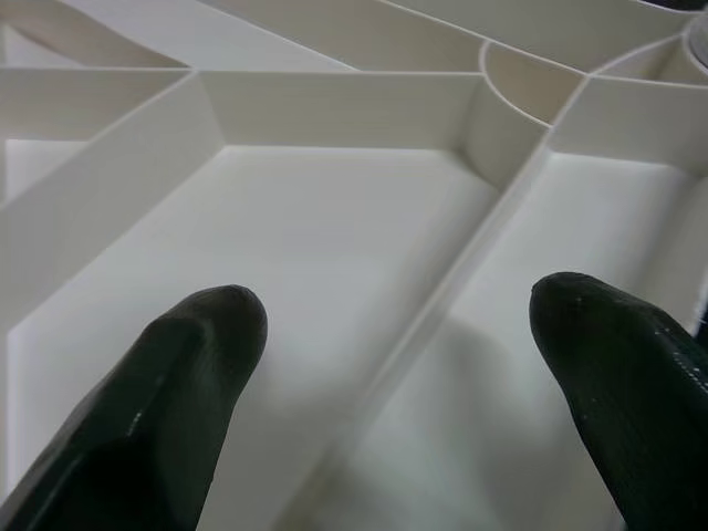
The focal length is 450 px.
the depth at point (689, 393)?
The depth is 6 centimetres.

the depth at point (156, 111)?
The depth is 18 centimetres.

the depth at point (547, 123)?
The depth is 16 centimetres.

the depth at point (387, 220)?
The depth is 16 centimetres.

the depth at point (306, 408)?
The depth is 11 centimetres.

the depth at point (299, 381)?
The depth is 12 centimetres.

